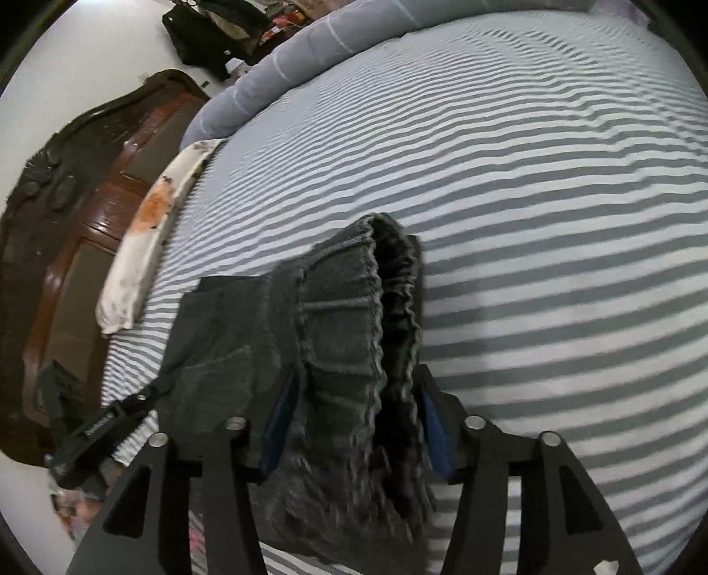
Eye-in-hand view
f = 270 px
How far away does the surface at (368, 133) sit from the point where this was shot in cm? -> 26.5
Is the pants located at (336, 319) nearer to the camera than the surface at (350, 150), or the other way round? -> pants located at (336, 319)
Is the surface at (438, 101) or is the surface at (310, 104) the farther one from the camera? -> surface at (310, 104)
Distance of the surface at (234, 161) from the lens in cm? -> 51.0
Am I right that the surface at (252, 107) is closer to the camera than the surface at (467, 335), or not? -> no
